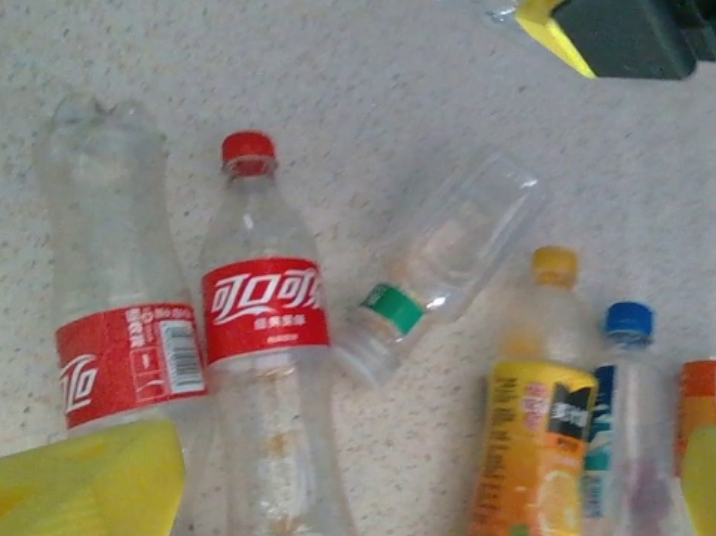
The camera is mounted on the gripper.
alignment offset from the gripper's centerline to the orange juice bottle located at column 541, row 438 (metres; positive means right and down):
(0.059, 0.159)
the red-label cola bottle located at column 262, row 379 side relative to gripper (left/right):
left
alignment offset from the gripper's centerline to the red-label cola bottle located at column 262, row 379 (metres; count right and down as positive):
(-0.080, 0.109)
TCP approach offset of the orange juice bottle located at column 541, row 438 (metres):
0.159
